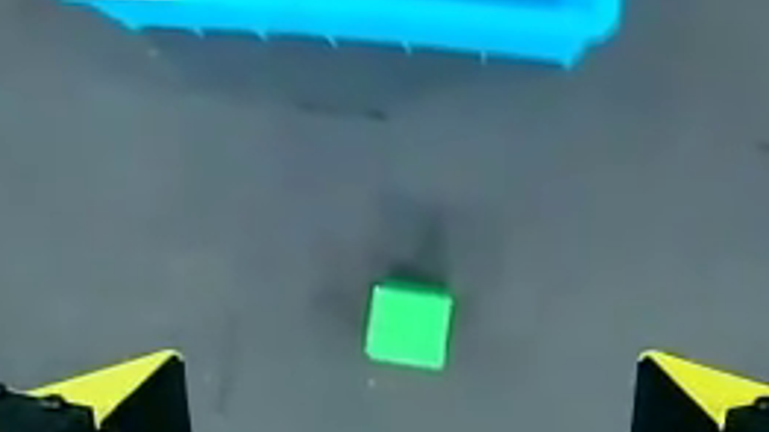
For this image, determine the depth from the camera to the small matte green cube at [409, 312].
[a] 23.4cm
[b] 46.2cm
a
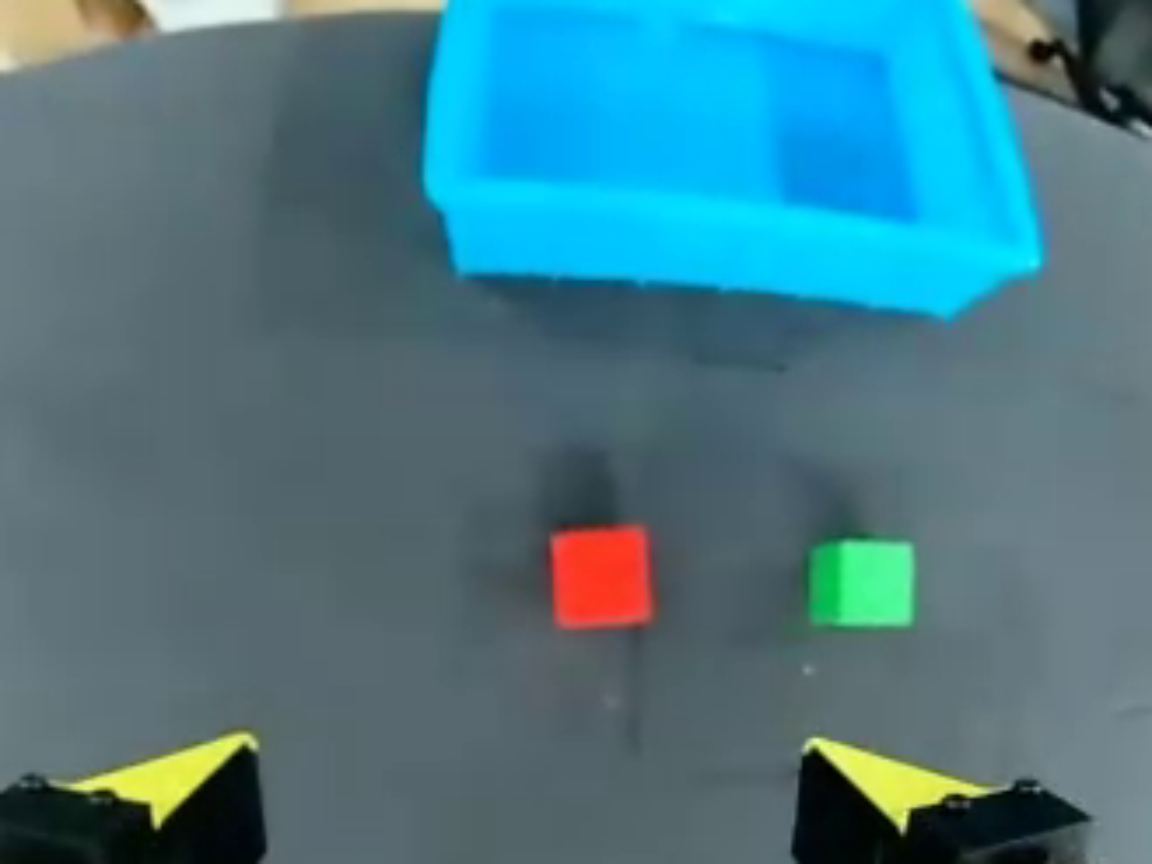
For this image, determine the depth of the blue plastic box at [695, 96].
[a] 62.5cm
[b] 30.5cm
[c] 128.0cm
b
